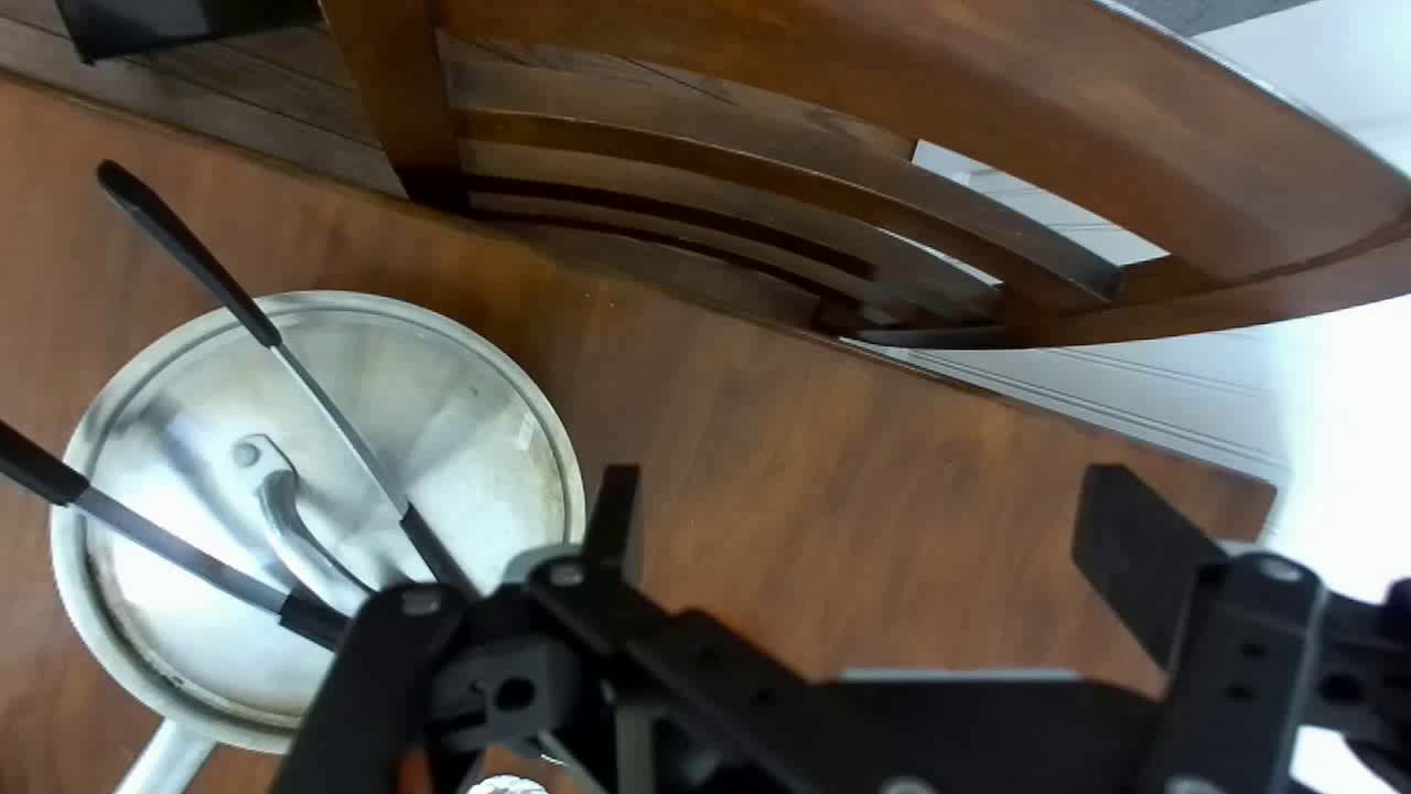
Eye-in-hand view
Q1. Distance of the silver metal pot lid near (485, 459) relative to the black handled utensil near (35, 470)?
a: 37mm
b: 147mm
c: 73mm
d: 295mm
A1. b

